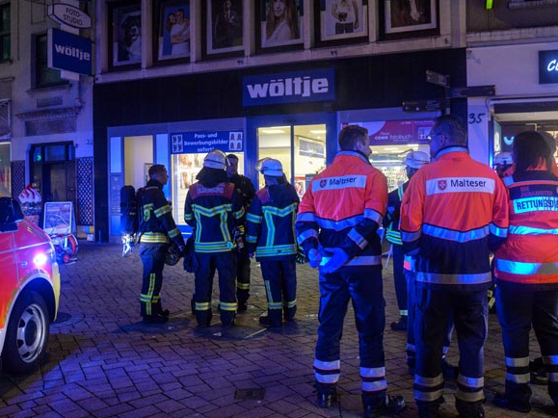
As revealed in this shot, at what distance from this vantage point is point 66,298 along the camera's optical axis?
28.0 feet

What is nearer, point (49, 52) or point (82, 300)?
point (82, 300)

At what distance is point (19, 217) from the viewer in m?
4.72

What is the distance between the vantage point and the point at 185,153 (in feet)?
49.2

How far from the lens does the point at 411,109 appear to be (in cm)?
1251

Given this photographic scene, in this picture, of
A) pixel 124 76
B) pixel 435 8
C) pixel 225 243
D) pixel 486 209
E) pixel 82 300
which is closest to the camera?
pixel 486 209

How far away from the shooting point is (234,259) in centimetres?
650

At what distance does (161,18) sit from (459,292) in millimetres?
14032

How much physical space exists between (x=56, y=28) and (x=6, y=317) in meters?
11.7

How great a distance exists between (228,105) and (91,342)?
936 cm

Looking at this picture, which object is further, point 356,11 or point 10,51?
point 10,51

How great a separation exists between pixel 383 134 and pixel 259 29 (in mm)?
4405

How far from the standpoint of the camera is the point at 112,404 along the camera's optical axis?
4363 millimetres

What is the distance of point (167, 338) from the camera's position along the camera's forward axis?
6.21m

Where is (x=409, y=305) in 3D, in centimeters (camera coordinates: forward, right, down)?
(493, 117, 87)

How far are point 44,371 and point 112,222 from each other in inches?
440

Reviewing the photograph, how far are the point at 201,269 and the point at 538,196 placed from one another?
12.4ft

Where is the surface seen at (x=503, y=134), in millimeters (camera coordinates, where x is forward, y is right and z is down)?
(13819, 5669, -1888)

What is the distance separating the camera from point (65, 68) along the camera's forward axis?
1464 cm

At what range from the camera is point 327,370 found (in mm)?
4192

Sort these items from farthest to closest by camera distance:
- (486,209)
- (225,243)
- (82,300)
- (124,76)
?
(124,76)
(82,300)
(225,243)
(486,209)

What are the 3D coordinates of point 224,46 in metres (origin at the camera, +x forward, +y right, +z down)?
(14.80, -1.50, -4.43)

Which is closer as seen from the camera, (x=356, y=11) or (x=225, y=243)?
(x=225, y=243)
